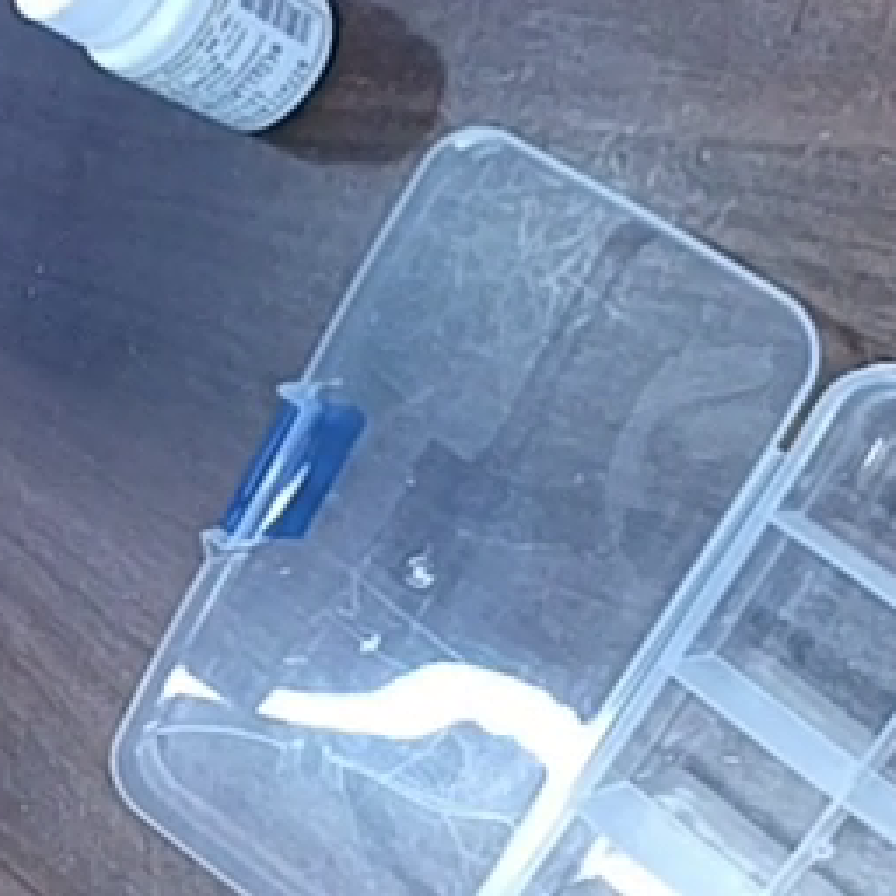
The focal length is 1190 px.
> If a lid made to fit the lid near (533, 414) were put over the small white bottle near (183, 12), would it be too small?
No
> With only a small cloth at hand, which would be harder to cover completely, the small white bottle near (183, 12) or the lid?
The lid
> If the robot collected items in top-down order as shown in the photo, which of the lid or the small white bottle near (183, 12) would be collected later?
The lid
> Would a small pan to the right move the small white bottle near (183, 12) closer to the edge of the picture?
Yes
> Compared with the left side of the image, does the right side show more or less of the small white bottle near (183, 12)?
Less
